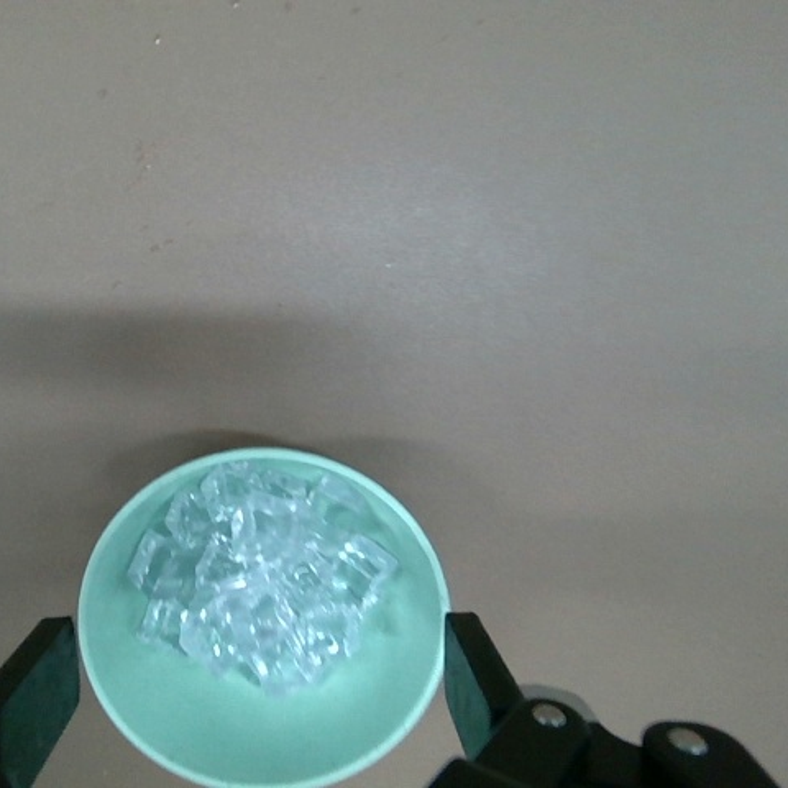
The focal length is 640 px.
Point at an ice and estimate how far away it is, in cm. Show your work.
Location: (263, 578)
Opposite edges: (163, 522), (365, 616)
Size in pixels = sqrt((365 - 163)^2 + (616 - 522)^2) = 223 px
Physical size ≈ 9.0 cm
Depth = focal length * physical size / size in pixels = 640 * 9.0 / 223 = 25.8 cm
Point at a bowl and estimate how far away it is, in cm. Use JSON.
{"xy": [217, 731], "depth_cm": 25.7}
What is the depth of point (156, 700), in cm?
25.3
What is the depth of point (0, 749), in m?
0.112
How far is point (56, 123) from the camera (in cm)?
25.0
